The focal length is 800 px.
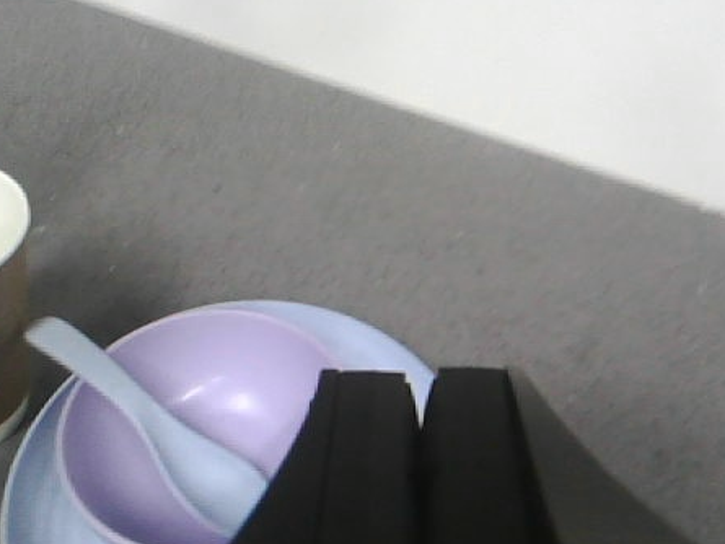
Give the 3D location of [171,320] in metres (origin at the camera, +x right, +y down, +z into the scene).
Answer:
(-0.097, 0.024, 0.428)

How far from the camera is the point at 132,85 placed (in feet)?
2.22

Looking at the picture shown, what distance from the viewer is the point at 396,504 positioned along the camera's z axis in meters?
0.09

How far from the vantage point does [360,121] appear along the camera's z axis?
0.68 metres

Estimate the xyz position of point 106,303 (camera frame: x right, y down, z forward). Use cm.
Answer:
(-15.4, 1.9, 51.1)

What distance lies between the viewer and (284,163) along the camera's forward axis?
0.63 metres

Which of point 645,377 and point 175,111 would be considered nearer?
point 645,377

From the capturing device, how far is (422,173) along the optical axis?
2.095 ft

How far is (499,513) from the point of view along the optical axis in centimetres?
8.8

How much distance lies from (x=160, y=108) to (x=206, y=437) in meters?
0.33

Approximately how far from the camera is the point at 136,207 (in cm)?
57.4

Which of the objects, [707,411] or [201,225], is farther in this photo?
[201,225]

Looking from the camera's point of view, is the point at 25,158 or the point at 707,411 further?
the point at 25,158

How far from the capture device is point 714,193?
2.136 feet

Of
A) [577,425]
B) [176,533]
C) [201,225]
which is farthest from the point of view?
[201,225]

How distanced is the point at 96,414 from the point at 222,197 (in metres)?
0.23

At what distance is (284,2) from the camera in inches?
26.99

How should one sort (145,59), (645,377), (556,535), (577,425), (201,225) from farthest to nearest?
(145,59), (201,225), (645,377), (577,425), (556,535)

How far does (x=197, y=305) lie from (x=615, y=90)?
0.36 meters

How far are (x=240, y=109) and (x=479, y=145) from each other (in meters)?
0.20

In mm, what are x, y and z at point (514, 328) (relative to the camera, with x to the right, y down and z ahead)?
(100, 37, 531)

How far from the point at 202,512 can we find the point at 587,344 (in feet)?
0.86

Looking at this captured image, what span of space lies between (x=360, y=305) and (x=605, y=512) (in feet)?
1.48
